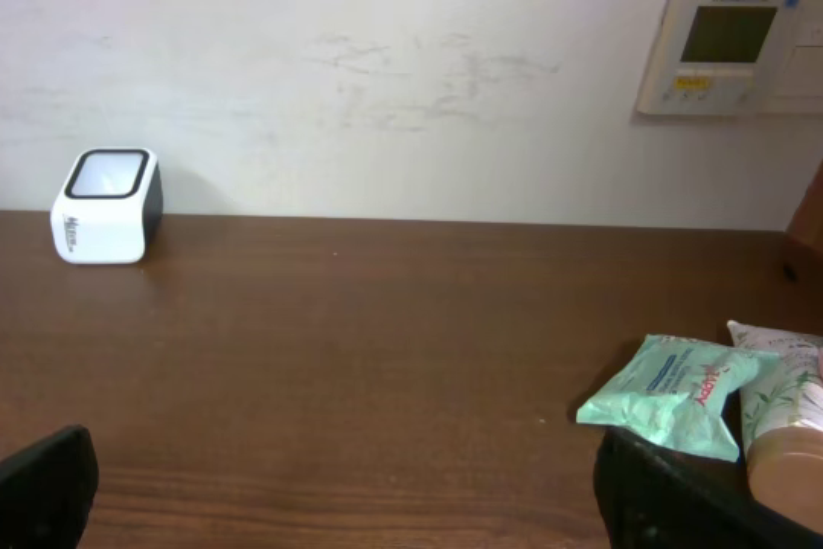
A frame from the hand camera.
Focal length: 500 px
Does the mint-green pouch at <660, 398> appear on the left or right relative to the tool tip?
right

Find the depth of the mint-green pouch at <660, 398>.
~30.5cm

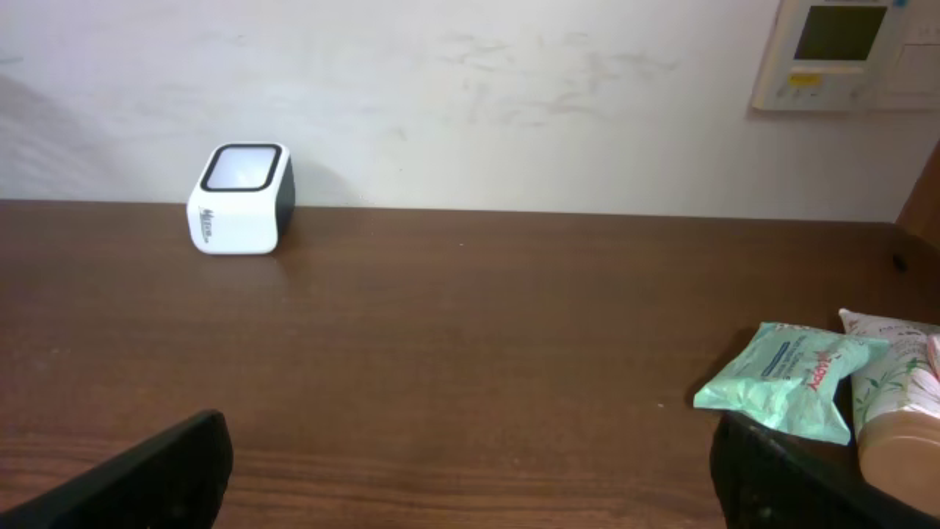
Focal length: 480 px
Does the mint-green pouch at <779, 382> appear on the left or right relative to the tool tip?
right

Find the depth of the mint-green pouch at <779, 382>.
~30.2cm

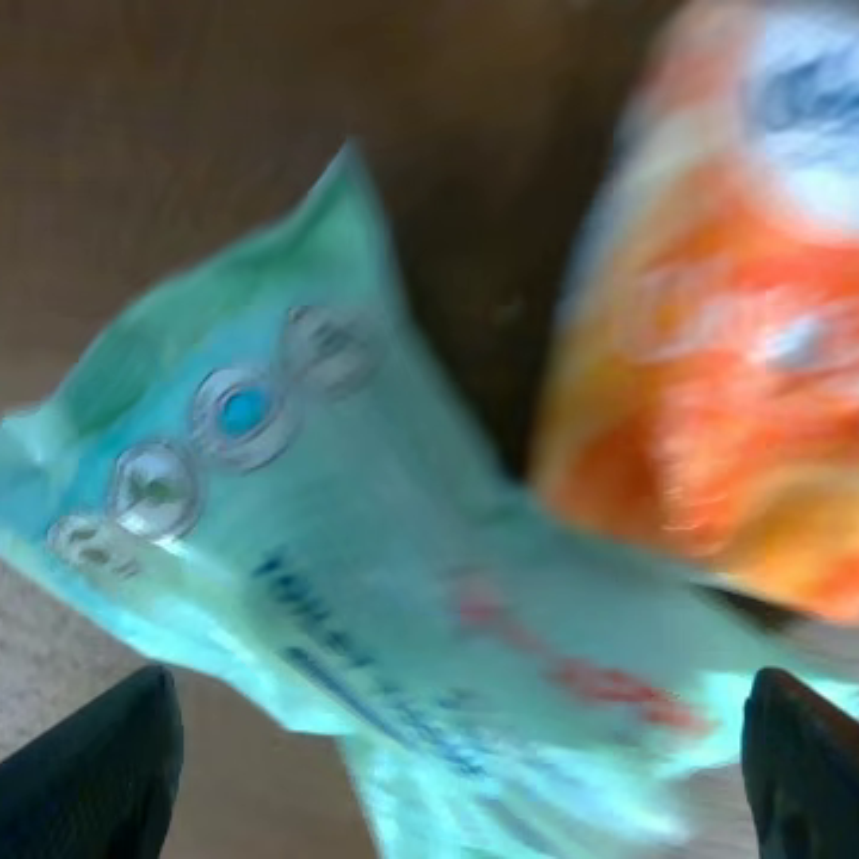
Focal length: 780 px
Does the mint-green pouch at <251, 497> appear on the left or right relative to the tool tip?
left

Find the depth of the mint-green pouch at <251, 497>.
~11.4cm

